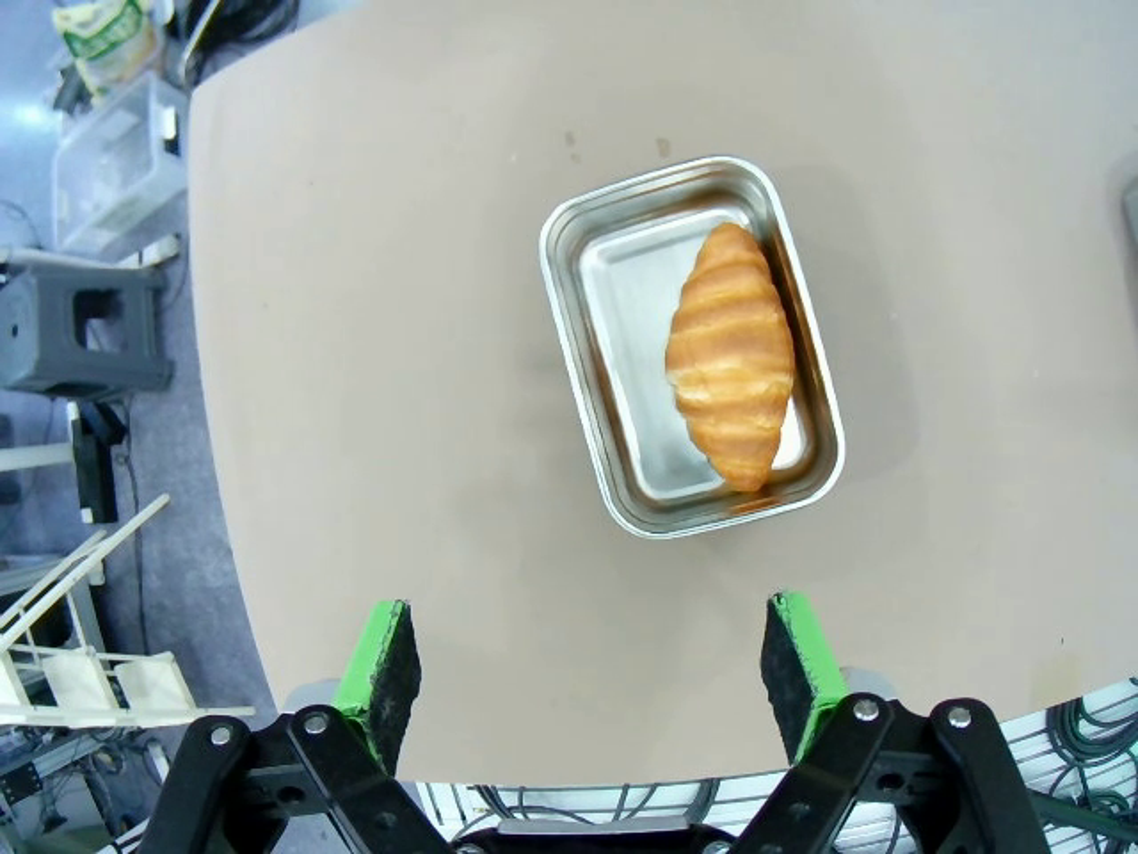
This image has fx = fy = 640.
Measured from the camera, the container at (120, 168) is 150.0 centimetres away.
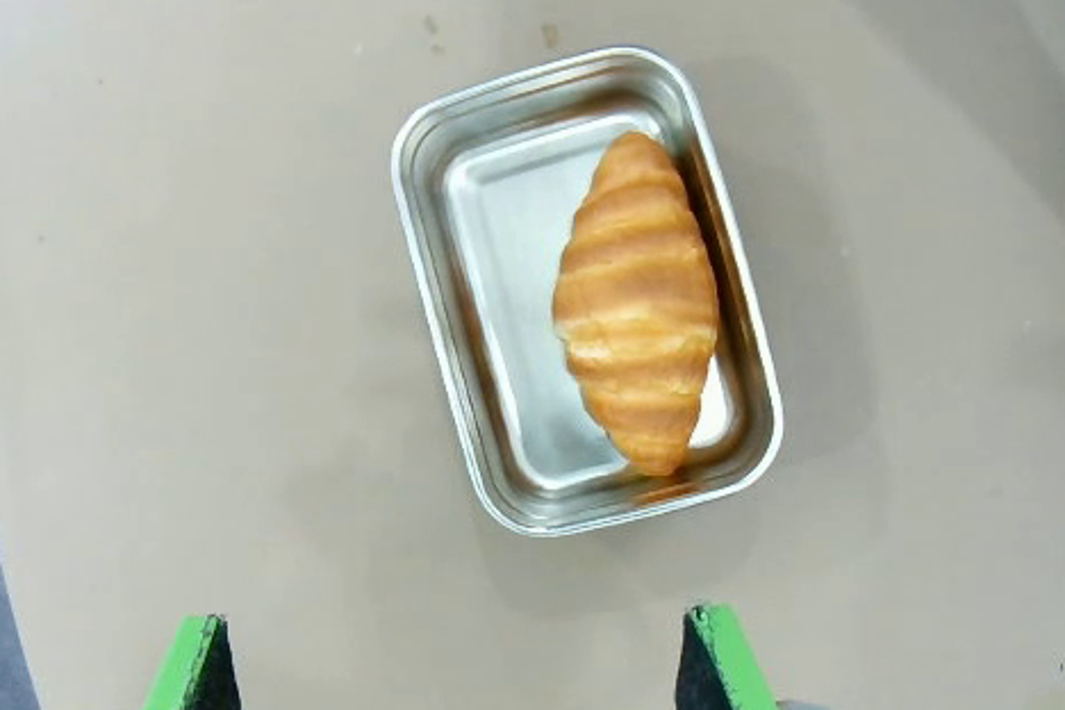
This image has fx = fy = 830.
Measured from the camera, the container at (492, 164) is 37.2 centimetres away.
